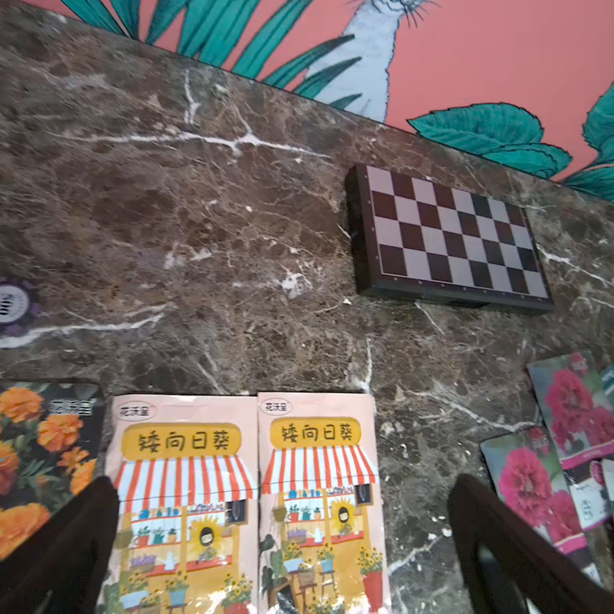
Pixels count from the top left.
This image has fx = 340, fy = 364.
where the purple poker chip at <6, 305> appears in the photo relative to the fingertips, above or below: Above
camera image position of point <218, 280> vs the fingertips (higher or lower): Higher
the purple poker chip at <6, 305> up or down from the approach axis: Down
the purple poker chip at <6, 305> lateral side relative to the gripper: Left
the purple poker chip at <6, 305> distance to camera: 250 millimeters
